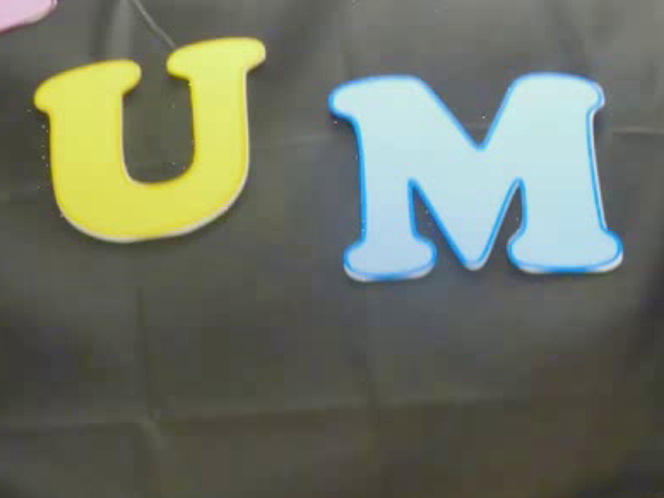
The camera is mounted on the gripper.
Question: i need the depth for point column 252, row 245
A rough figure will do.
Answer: Looks like 65 centimetres.

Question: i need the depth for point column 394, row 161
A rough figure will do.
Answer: Looks like 63 centimetres.

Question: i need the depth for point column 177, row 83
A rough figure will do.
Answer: Looks like 64 centimetres.

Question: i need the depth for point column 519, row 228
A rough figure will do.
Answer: Looks like 66 centimetres.

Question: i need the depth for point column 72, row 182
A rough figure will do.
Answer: Looks like 62 centimetres.

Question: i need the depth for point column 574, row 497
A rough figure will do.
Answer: Looks like 66 centimetres.

